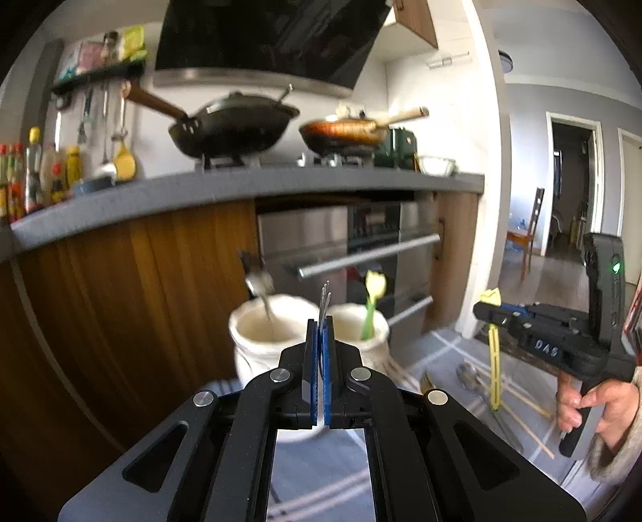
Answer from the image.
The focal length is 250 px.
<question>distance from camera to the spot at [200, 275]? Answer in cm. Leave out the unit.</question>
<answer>37.8</answer>
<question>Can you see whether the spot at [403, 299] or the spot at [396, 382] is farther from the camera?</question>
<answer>spot at [403, 299]</answer>
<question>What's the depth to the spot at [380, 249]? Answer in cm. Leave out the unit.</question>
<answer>56.7</answer>
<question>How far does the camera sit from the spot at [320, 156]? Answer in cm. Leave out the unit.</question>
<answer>82.6</answer>
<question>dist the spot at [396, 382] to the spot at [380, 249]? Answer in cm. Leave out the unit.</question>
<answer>32.3</answer>
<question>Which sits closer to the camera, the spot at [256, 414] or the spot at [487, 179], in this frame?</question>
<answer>spot at [256, 414]</answer>
